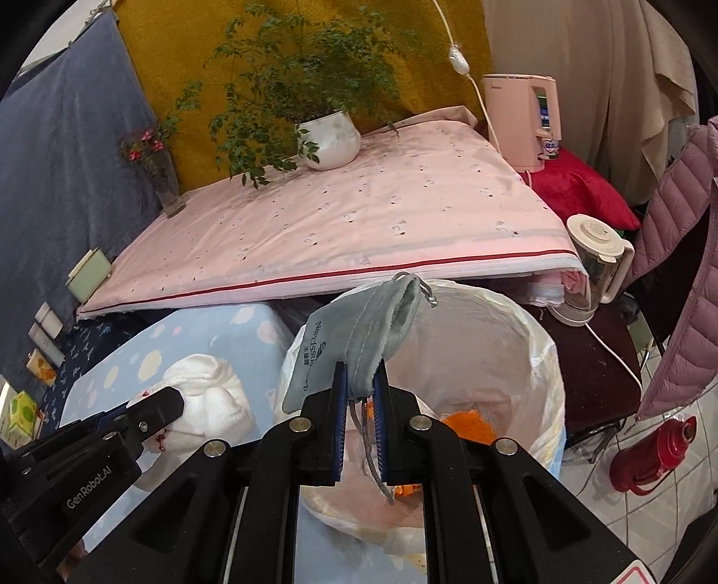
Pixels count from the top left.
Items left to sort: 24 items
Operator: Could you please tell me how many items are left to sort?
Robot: 24 items
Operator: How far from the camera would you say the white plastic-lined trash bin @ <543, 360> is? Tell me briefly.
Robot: Approximately 19.3 cm.
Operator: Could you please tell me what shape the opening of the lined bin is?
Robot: The opening of the bin is round.
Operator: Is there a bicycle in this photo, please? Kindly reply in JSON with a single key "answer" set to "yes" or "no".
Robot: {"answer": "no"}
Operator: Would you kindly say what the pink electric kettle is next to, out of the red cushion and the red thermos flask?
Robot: The pink electric kettle is next to the red cushion.
